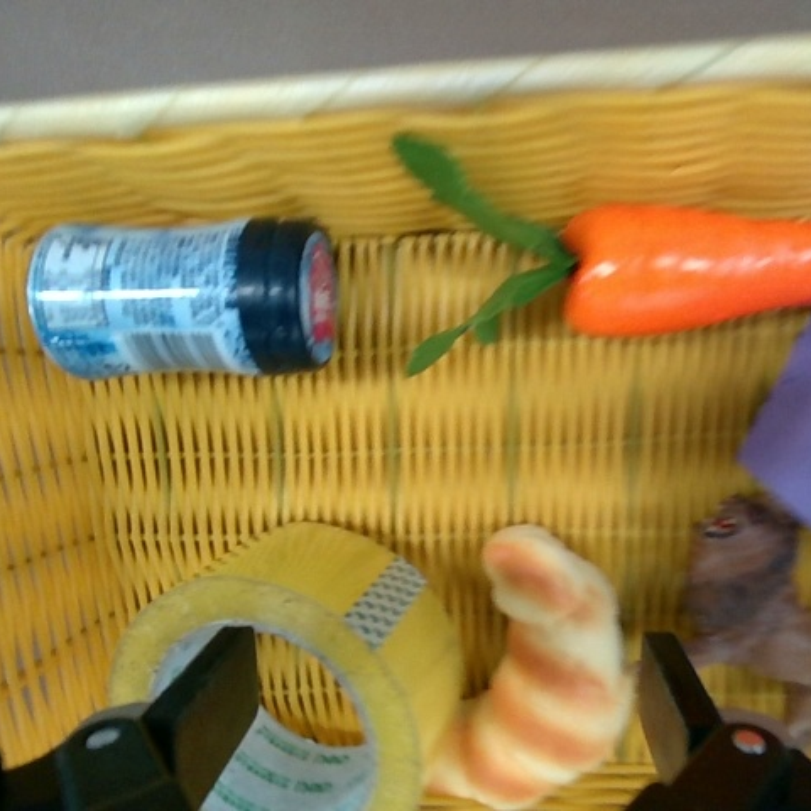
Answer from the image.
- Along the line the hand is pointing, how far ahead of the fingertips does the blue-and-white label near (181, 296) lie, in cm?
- Looks like 3.2 cm.
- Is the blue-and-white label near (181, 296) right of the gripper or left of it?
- For the blue-and-white label near (181, 296), it's left.
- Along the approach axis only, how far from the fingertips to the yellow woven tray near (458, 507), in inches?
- 3.4 in along the approach axis.
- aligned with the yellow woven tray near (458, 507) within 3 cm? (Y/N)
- Y
